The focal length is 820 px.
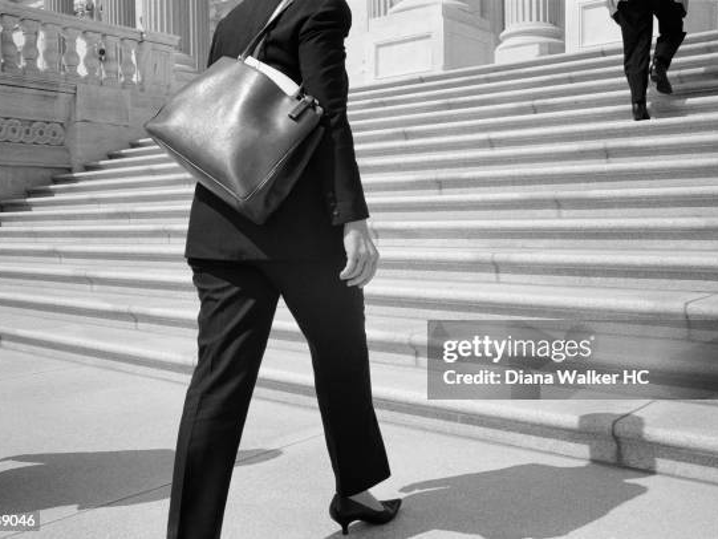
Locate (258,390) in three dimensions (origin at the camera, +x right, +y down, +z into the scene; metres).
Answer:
(-0.52, 0.62, 4.21)

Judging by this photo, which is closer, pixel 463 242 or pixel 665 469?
pixel 665 469

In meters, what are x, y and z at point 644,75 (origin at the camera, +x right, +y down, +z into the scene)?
(2.23, -1.52, 6.44)

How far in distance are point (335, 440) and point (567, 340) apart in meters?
1.79

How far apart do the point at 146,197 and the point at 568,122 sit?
4485 mm

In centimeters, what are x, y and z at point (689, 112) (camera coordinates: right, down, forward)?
(267, -127, 665)

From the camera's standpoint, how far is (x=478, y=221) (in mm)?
5555

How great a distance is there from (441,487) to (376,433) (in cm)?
55

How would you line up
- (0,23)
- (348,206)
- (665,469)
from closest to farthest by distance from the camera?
(348,206)
(665,469)
(0,23)

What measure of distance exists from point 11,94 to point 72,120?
0.93 m

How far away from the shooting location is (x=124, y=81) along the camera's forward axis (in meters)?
11.5

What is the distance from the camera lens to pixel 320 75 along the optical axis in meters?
2.04

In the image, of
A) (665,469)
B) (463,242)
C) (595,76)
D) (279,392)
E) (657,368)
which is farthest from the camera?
(595,76)

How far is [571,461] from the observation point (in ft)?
10.1

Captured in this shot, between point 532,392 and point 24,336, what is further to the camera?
point 24,336

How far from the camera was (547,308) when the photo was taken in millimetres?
4072

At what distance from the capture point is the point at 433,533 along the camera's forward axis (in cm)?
248

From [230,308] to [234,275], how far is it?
3.4 inches

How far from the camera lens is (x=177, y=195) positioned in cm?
858

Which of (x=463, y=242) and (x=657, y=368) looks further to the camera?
(x=463, y=242)

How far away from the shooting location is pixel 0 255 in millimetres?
8705

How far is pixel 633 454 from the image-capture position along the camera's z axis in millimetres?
2974

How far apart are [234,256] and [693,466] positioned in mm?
1817
